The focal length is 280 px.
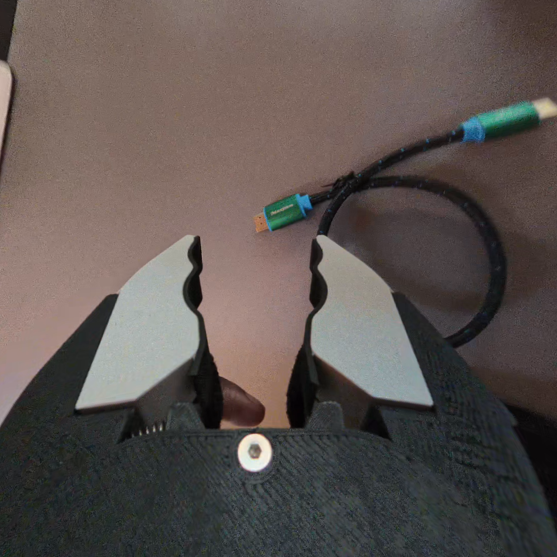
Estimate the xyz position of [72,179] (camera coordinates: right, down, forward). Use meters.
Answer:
(-0.203, -0.099, 0.251)

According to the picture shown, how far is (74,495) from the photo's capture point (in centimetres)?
4.5

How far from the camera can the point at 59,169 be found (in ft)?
0.837

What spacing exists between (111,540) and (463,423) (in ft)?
0.214

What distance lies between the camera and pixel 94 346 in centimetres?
7.1

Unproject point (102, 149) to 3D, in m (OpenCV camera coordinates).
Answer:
(-0.166, -0.123, 0.241)

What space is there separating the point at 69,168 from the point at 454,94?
1.057 feet

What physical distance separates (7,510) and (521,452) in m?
0.091

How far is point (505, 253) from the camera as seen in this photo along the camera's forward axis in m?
0.172

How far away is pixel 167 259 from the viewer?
10.4 cm

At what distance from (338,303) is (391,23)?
20.4 cm

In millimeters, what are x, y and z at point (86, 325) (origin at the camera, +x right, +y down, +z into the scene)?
(-55, 13, 77)

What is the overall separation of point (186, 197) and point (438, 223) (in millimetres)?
182

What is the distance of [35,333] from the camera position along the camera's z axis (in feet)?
0.880

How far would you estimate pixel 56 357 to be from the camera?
0.068m

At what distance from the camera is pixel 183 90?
218mm

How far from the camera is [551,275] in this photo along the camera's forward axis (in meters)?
0.167
